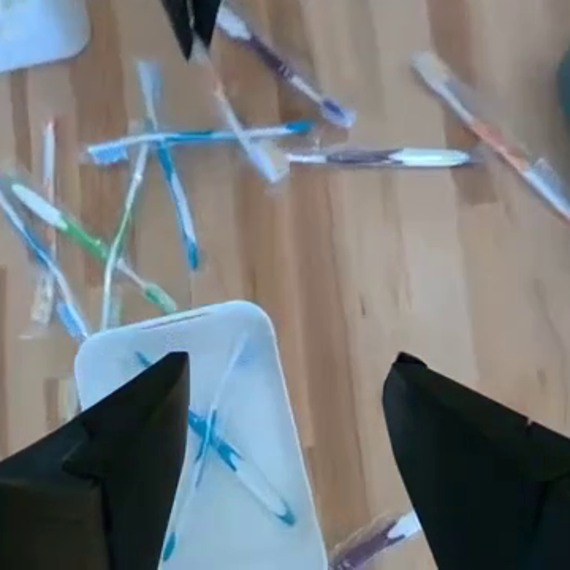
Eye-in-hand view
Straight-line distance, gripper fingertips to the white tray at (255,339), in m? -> 0.303
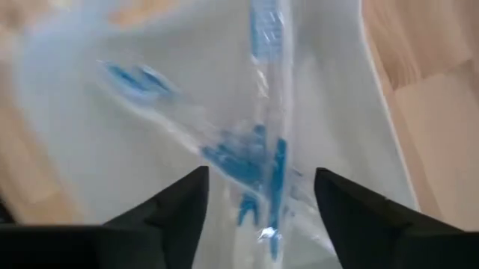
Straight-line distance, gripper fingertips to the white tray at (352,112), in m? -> 0.083
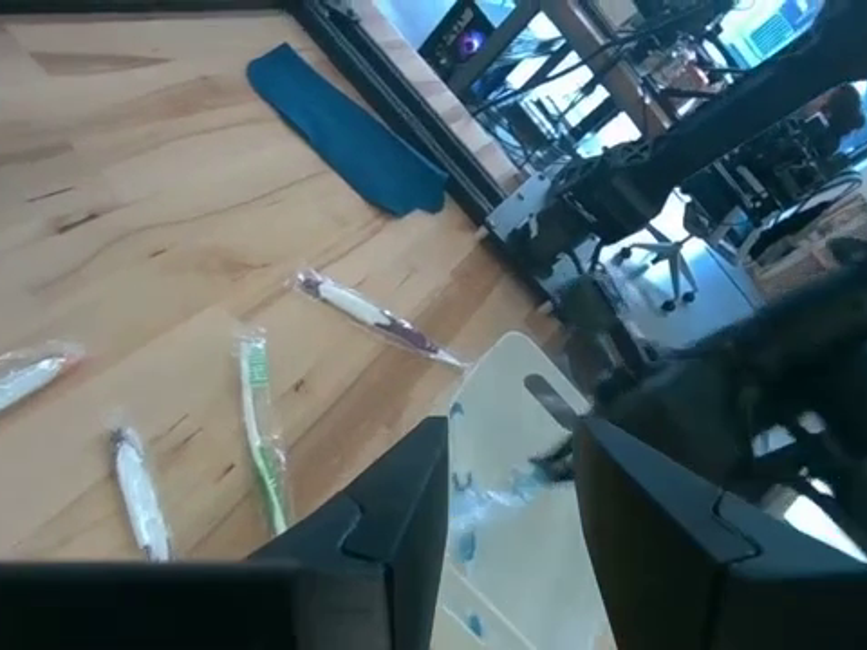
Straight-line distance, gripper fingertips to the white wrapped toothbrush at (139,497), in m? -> 0.242
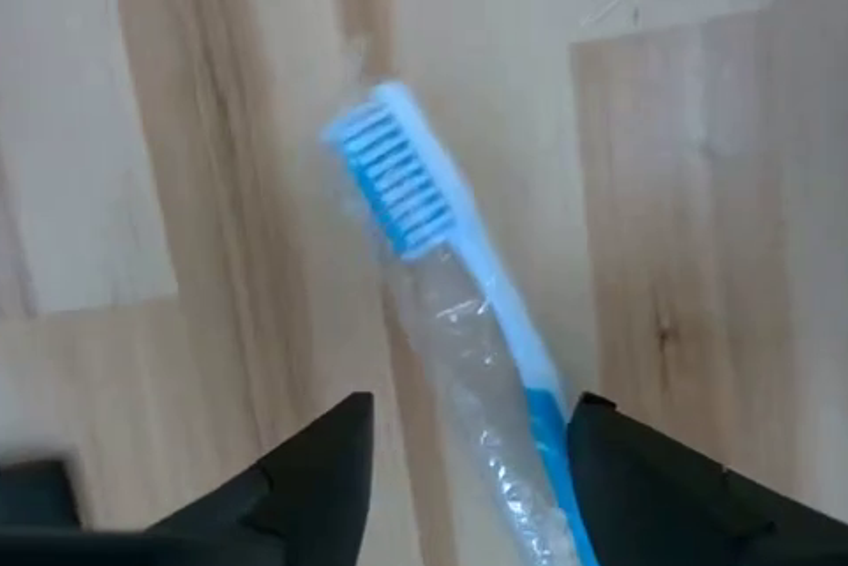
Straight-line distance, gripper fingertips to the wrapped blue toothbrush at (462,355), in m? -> 0.016
